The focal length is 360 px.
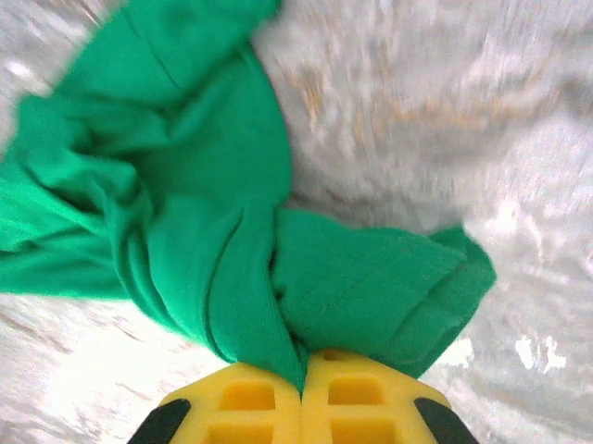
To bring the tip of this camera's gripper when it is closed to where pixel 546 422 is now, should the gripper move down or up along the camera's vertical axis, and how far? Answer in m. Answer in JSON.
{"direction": "down", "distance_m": 0.092}

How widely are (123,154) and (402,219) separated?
21.0 centimetres

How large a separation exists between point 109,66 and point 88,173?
0.307ft

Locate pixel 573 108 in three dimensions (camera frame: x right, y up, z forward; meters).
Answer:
(0.157, 0.065, 0.204)

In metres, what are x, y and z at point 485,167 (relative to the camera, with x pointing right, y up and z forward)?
(0.117, 0.034, 0.223)

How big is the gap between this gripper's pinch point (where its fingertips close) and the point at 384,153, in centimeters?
17.9

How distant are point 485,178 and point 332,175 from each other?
0.322ft

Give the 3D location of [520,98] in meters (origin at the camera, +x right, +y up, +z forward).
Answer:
(0.132, 0.073, 0.212)

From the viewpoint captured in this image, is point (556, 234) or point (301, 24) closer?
point (556, 234)

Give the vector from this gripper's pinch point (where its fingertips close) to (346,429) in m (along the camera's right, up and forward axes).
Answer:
(0.007, 0.001, -0.034)

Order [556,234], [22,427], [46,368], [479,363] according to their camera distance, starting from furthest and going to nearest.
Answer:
[22,427]
[46,368]
[479,363]
[556,234]

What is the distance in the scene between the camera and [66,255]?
0.989 feet

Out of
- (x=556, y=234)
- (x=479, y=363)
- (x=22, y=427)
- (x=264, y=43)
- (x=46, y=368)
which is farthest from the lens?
(x=22, y=427)

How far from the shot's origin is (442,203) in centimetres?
23.3

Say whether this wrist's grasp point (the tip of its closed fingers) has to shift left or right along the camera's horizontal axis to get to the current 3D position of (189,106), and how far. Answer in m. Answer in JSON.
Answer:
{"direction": "left", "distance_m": 0.082}

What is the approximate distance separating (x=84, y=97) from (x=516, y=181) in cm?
31.6

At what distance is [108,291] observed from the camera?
30.4 cm

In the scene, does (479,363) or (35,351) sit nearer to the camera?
(479,363)

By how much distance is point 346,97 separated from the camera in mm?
245

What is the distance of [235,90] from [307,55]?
0.186ft

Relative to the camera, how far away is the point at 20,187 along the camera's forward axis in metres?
0.243

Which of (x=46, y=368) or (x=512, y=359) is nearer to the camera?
(x=512, y=359)

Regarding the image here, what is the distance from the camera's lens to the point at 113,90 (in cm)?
27.5

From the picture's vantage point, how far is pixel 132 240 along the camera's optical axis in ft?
0.778

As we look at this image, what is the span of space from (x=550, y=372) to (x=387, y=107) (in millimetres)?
197

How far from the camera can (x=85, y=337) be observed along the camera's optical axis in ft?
1.169

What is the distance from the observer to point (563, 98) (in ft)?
0.672
